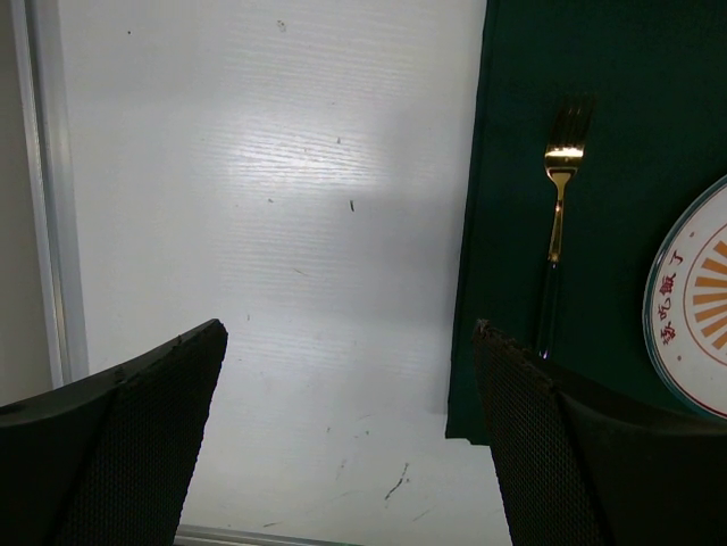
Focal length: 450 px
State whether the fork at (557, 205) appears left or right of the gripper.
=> The fork at (557, 205)? right.
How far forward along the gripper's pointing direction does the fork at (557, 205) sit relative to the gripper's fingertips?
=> About 0.149 meters.
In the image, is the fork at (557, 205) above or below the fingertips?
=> In the image, the fork at (557, 205) is above the fingertips.
